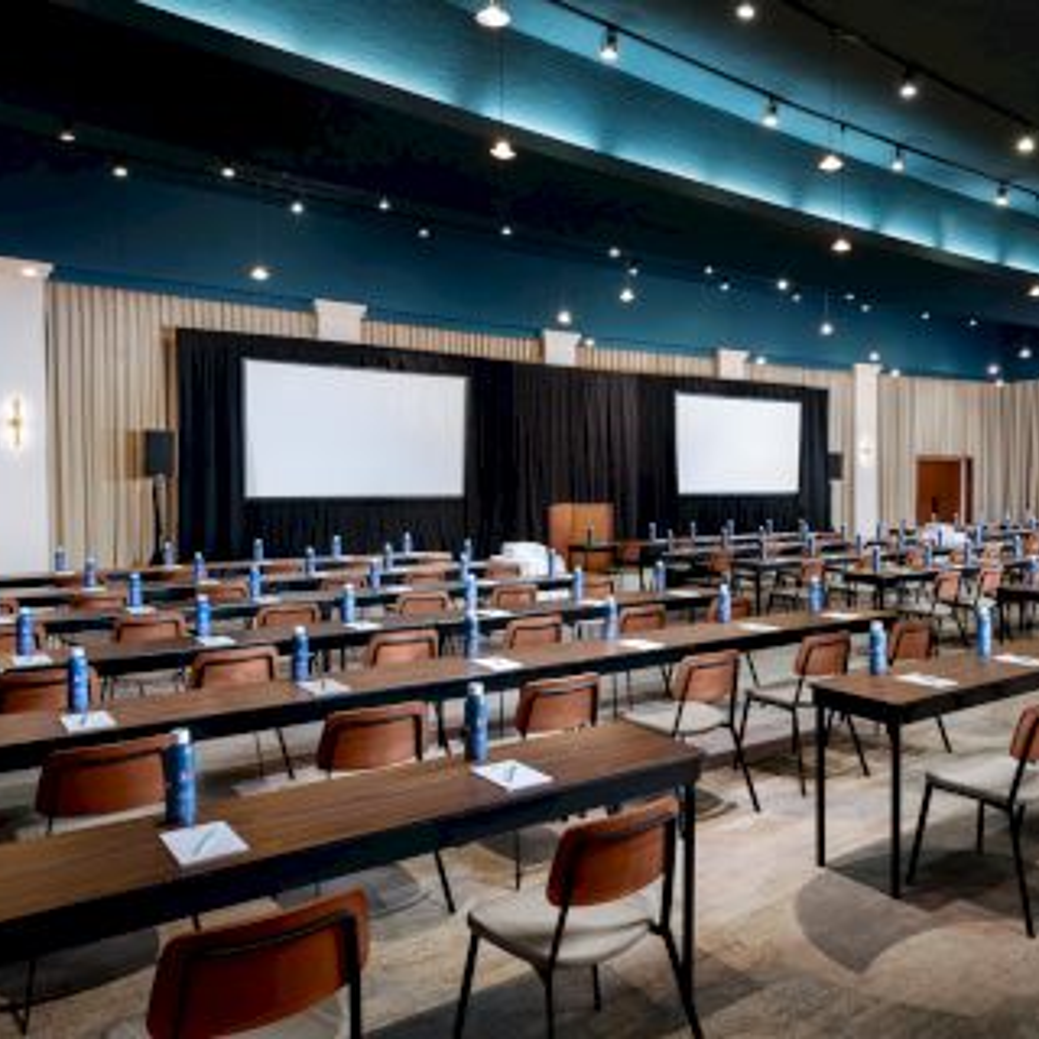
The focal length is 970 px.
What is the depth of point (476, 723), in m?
3.04
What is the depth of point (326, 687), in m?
4.00
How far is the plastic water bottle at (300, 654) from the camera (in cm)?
427.7
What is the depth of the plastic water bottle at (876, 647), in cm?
435.5
